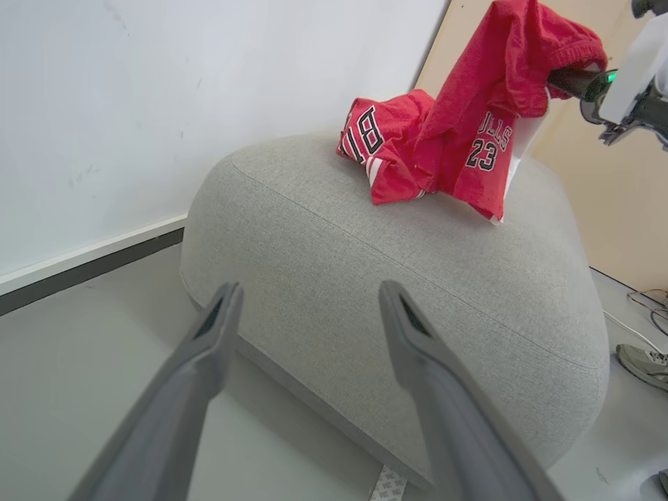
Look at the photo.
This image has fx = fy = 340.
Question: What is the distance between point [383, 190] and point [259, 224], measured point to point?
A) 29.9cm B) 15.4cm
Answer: B

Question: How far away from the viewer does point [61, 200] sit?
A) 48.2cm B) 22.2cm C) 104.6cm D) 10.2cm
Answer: A

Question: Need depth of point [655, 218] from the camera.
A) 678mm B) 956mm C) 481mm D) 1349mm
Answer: D

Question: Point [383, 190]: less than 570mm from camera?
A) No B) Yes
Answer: B

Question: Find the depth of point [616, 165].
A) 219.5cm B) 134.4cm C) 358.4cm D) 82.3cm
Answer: B

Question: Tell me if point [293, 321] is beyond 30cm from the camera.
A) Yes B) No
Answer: A

